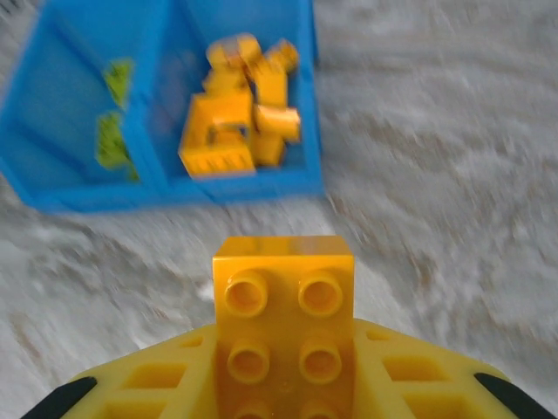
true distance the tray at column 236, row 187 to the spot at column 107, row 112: 10.3 inches
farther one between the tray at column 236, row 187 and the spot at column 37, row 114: The spot at column 37, row 114
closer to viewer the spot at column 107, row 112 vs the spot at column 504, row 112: The spot at column 504, row 112
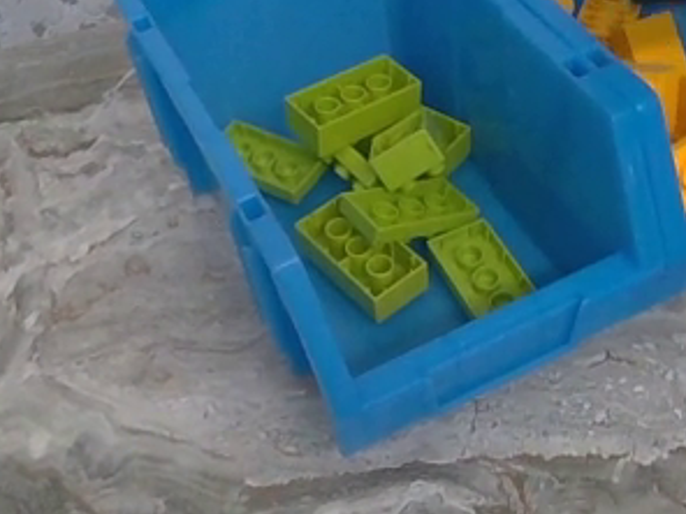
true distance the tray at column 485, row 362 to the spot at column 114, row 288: 8.2 inches
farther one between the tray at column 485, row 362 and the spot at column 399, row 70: The spot at column 399, row 70
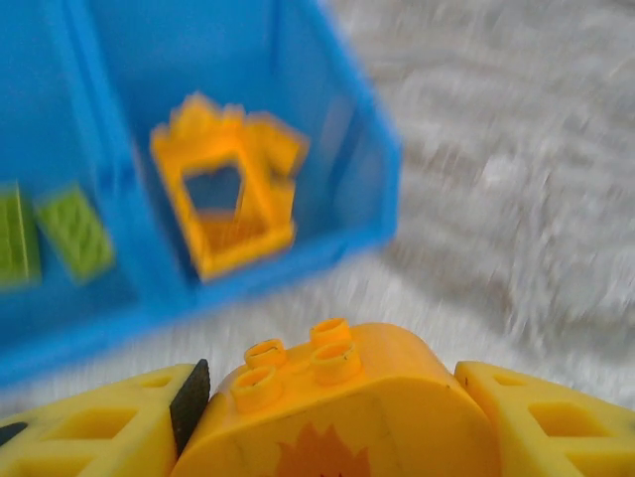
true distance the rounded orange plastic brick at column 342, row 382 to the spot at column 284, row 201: 9.5 inches
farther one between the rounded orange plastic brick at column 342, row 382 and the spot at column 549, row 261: The spot at column 549, row 261
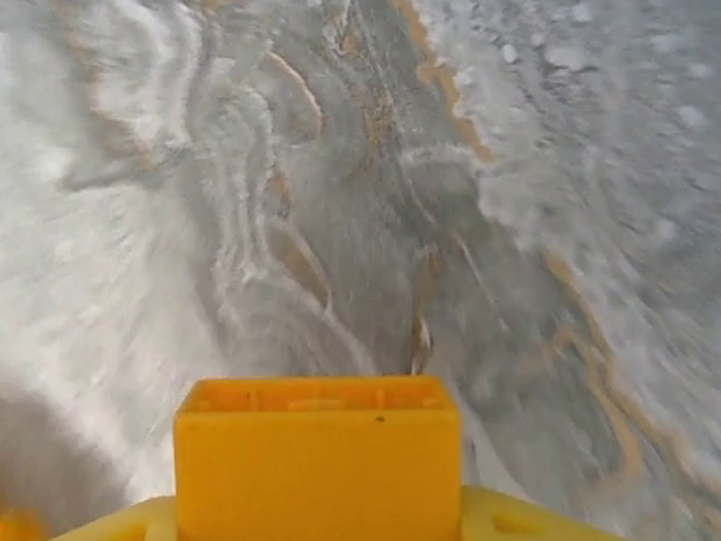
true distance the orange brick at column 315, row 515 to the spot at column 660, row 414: 2.9 inches
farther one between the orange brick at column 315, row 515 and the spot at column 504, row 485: The spot at column 504, row 485
